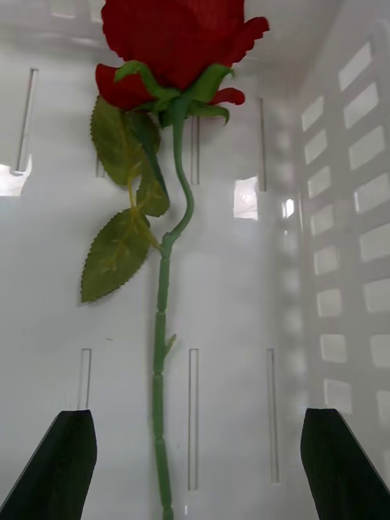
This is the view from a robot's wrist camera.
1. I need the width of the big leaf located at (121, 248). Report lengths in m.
~0.030 m
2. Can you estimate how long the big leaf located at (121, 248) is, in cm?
~5.8 cm
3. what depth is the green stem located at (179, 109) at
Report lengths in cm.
~19.1 cm
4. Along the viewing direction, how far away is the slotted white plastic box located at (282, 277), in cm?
~20.1 cm
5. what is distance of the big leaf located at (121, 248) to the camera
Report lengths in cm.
~19.0 cm
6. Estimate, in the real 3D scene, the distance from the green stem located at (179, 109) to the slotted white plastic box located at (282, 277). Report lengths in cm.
~12.1 cm
